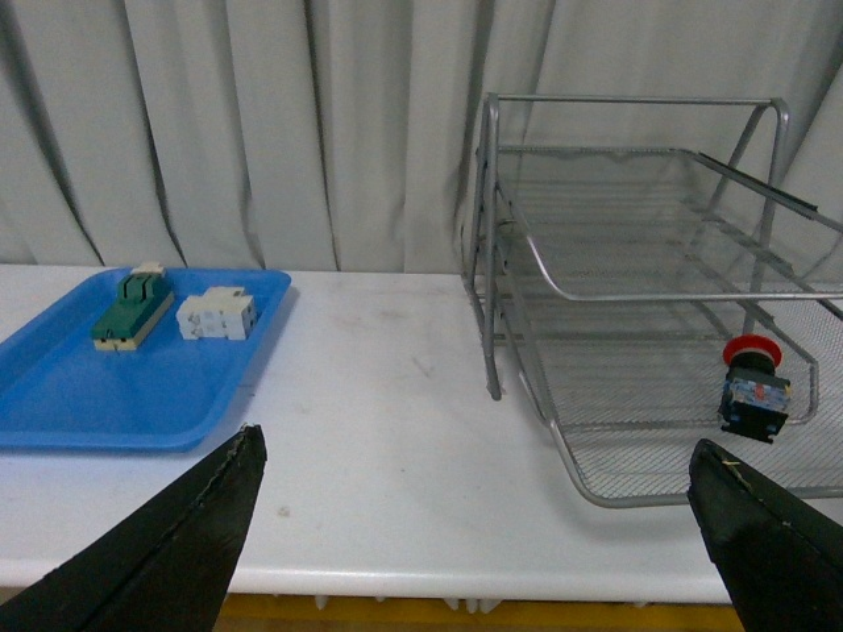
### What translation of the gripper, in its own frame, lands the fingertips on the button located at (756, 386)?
Shift 20.4 centimeters right, 13.0 centimeters down and 18.8 centimeters forward.

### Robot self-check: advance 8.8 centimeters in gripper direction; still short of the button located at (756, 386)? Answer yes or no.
Yes

